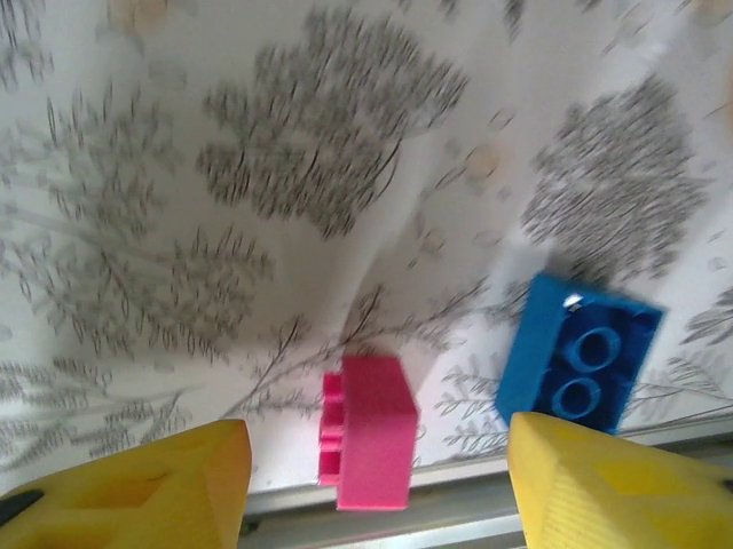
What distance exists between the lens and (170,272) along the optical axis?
12.9 cm

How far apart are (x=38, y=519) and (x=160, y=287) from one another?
3.08 inches

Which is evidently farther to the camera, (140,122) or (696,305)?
(696,305)

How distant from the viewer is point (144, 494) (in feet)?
0.24

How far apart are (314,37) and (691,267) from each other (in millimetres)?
139

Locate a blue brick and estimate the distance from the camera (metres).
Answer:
(582, 366), 0.127 metres

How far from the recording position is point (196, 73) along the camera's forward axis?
11.5 centimetres

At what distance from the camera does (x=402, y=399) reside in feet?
0.39

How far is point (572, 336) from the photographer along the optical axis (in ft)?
0.41

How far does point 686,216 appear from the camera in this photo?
0.464 ft

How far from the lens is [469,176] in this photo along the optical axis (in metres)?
0.13

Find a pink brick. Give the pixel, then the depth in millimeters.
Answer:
(372, 429), 115 millimeters

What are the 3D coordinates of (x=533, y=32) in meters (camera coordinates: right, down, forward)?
(0.045, -0.067, 0.122)

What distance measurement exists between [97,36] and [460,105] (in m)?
0.10

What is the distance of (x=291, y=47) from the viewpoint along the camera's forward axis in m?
0.12

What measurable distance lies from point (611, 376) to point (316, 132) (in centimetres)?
11.2

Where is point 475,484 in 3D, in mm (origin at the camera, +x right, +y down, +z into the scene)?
(39, 77, 162)

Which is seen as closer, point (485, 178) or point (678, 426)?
point (485, 178)

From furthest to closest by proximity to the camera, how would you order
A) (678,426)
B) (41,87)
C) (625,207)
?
(678,426) > (625,207) > (41,87)
